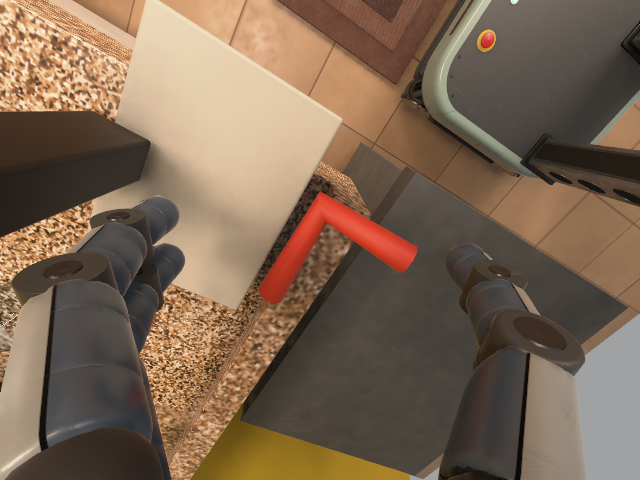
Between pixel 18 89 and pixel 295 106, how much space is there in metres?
0.18

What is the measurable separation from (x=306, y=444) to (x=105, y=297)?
1.50m

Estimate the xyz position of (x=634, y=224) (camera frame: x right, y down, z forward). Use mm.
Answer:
(1405, -69, 1247)

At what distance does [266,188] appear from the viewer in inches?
6.13

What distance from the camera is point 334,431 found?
0.76 m

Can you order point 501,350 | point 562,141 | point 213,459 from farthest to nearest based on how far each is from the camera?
1. point 213,459
2. point 562,141
3. point 501,350

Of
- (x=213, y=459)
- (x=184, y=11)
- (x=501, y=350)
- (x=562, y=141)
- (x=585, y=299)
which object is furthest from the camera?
(x=213, y=459)

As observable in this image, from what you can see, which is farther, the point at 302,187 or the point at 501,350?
the point at 302,187

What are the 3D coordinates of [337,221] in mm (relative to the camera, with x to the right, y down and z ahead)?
(8, -9, 133)

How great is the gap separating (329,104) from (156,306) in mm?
1050

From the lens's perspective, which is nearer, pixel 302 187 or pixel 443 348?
pixel 302 187

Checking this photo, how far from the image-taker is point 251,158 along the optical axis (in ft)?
0.49

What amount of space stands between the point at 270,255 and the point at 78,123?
0.466 feet

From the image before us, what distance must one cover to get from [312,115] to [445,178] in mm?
1138

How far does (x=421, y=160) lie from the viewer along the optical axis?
3.625 feet

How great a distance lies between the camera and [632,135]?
42.69 inches

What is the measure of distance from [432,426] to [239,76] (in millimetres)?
922

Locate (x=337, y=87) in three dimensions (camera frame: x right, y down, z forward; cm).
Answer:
(6.2, -54.1, 99.0)

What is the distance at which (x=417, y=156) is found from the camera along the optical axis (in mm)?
1098

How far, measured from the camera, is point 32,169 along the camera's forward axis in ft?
0.27

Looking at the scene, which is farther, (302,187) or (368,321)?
(368,321)

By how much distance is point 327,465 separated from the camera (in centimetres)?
123.0

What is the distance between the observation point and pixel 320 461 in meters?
1.23
